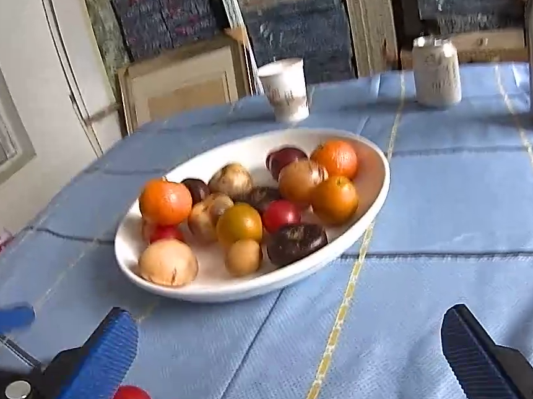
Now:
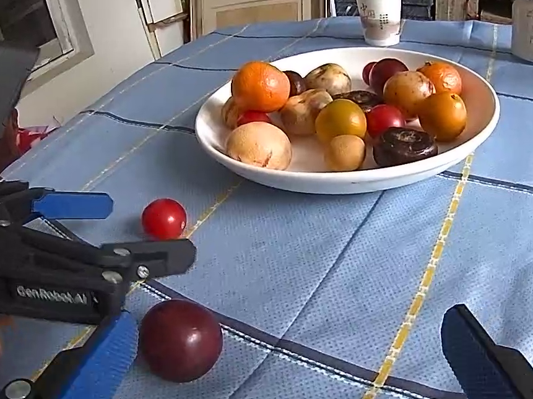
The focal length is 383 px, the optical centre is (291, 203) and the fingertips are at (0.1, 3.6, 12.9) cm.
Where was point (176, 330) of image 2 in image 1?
out of view
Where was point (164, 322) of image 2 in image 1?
out of view
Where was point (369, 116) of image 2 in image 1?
[265, 215]
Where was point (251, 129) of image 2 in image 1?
[155, 250]
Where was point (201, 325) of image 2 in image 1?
out of view
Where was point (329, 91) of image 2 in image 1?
[229, 193]
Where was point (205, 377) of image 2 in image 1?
out of view
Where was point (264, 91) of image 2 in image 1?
[166, 208]
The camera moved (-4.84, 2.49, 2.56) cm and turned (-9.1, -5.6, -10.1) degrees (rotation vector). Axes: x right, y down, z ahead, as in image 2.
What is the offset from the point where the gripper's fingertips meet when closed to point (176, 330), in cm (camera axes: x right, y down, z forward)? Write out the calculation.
In image 1: out of view, so can't triangulate
Estimated depth: about 15.2 cm
Right of the camera: about -4.9 cm
Down from the camera: about 5.5 cm
Offset = (right, down, depth) - fingertips = (-4.9, 5.5, 15.2) - (0.1, 3.6, 12.9) = (-5.0, 1.9, 2.3) cm
Is that point where the fingertips would close? no
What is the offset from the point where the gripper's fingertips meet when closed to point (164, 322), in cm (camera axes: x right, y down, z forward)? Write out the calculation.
In image 1: out of view, so can't triangulate
Estimated depth: about 15.5 cm
Right of the camera: about -5.5 cm
Down from the camera: about 5.2 cm
Offset = (right, down, depth) - fingertips = (-5.5, 5.2, 15.5) - (0.1, 3.6, 12.9) = (-5.6, 1.6, 2.6) cm
Is that point where the fingertips would close? no
